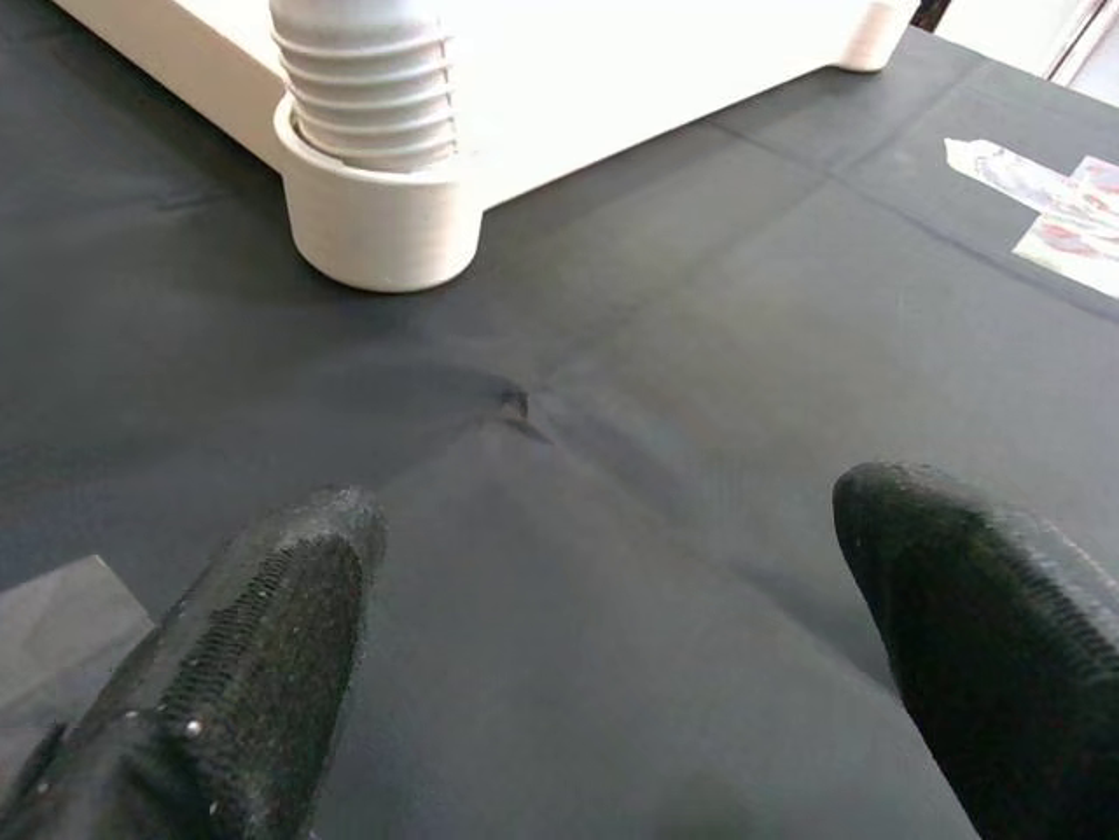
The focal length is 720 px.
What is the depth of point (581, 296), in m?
0.232
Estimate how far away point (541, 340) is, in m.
0.213
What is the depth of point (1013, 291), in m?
0.287
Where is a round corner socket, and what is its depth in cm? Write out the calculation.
Location: (378, 231)
Opposite edges: (282, 176), (476, 248)
Size in pixels = sqrt((476 - 282)^2 + (248 - 176)^2) = 207 px
Physical size ≈ 5.8 cm
Distance = focal length * physical size / size in pixels = 720 * 5.8 / 207 = 20.2 cm
